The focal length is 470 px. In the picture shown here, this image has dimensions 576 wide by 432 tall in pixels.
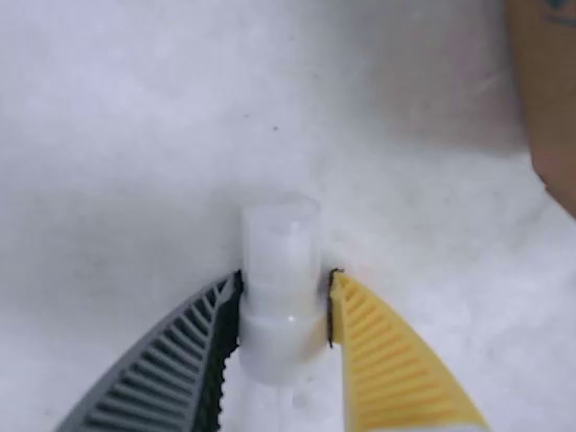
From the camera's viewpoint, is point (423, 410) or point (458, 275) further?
point (458, 275)

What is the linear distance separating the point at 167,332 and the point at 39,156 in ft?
0.163

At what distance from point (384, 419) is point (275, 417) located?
0.079 metres

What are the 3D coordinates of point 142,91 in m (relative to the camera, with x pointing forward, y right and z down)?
(0.102, -0.031, -0.027)

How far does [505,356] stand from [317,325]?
6.1 centimetres

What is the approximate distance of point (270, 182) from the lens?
11.2 centimetres

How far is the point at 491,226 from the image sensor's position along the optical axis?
117mm

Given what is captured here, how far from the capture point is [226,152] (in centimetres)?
10.8

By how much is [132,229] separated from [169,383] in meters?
0.042

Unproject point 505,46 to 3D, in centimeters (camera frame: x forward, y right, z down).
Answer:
(9.9, 4.6, -3.6)

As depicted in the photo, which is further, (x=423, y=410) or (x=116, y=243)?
(x=116, y=243)

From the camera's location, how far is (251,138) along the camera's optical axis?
10.7cm

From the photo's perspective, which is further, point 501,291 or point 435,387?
point 501,291

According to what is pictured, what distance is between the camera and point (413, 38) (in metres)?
0.098

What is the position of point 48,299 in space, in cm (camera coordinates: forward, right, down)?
(12.7, -6.3, 2.2)

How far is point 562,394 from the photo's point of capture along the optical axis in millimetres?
144

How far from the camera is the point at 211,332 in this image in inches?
4.04

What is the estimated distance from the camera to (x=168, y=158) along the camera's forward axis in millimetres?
109

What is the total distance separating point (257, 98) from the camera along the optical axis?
0.337 ft

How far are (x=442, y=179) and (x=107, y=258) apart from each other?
0.085 metres

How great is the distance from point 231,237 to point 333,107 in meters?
0.041
